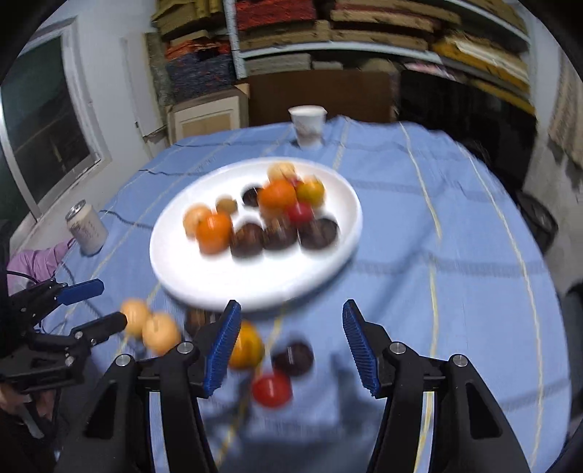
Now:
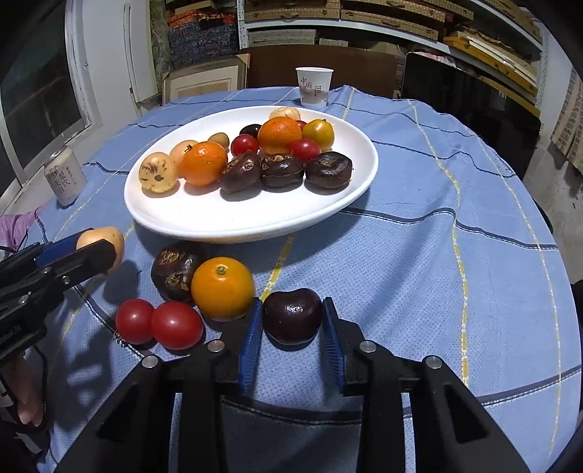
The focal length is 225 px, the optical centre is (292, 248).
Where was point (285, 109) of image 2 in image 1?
[281, 164]
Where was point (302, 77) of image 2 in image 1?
[297, 120]
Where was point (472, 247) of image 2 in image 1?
[449, 290]
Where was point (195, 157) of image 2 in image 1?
[206, 230]
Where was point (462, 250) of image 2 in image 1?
[438, 292]
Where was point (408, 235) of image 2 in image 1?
[387, 285]
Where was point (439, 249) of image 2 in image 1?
[414, 295]
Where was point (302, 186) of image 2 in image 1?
[298, 247]
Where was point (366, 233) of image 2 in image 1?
[351, 287]
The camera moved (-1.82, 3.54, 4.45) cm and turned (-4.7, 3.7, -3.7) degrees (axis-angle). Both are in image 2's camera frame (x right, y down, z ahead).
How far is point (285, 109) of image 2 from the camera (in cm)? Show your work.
Same point in image 1: (281, 164)
Lens distortion: too large to triangulate
Depth by eye ≈ 24.8 cm
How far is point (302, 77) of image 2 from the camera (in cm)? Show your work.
Same point in image 1: (297, 120)
Lens distortion: too large to triangulate
Depth by eye ≈ 33.4 cm
